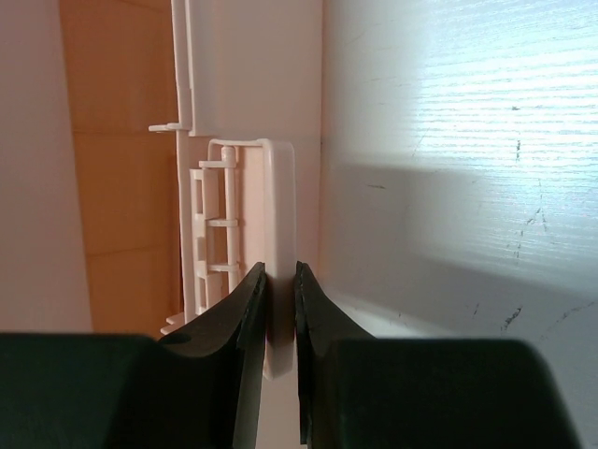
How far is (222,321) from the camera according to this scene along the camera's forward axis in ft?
0.28

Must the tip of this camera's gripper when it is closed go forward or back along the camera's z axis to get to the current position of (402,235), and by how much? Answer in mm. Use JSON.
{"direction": "forward", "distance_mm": 58}

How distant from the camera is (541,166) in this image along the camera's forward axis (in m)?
0.16

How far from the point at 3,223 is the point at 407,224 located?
23.0cm

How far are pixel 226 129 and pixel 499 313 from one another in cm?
15.7

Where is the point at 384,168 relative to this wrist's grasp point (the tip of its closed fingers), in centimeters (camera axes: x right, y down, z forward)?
(5.5, -5.2, 6.0)

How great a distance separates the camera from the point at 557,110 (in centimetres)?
15.0

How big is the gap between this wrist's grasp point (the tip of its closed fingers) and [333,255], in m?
0.10

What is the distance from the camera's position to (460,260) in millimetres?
187

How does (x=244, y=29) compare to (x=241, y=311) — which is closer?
(x=241, y=311)

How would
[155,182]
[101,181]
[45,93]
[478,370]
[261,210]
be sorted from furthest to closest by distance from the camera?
[155,182] > [101,181] > [45,93] > [261,210] > [478,370]

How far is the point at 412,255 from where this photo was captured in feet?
0.67

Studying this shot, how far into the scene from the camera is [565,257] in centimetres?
15.5

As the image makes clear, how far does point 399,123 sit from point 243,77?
0.09 m

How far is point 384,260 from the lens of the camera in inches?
8.60

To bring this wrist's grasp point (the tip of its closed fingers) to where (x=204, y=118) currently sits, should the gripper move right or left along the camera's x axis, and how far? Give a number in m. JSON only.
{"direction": "left", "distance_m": 0.034}

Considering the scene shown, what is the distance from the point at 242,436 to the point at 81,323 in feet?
0.70

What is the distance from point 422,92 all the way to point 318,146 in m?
0.07

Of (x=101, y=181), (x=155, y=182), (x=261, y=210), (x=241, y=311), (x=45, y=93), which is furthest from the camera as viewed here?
(x=155, y=182)

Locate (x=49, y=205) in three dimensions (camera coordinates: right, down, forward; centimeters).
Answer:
(-15.2, -1.5, 22.0)

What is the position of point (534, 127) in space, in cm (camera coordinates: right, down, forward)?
(10.2, -4.4, 15.6)

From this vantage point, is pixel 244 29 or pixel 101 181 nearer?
pixel 244 29

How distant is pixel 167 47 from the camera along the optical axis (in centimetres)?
24.0

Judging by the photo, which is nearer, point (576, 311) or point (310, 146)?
point (576, 311)

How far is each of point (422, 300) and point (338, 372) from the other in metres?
0.18

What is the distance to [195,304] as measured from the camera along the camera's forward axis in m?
0.16

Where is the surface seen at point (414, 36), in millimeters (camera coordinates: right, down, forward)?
(59, -99, 185)
